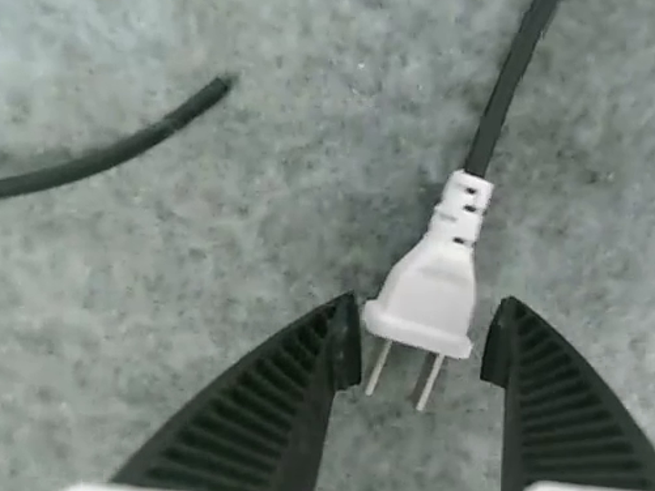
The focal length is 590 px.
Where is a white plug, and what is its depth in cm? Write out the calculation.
Position in the image: (424, 306)
Edges: (384, 283), (475, 295)
Span in pixels = √((475 − 384)² + (295 − 283)²) = 92 px
Real span ≈ 2.0 cm
Distance from the camera = focal length × real span ÷ span in pixels = 590 × 2.0 ÷ 92 = 12.8 cm
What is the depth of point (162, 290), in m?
0.130
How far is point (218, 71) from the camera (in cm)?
12.6
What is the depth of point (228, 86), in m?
0.127
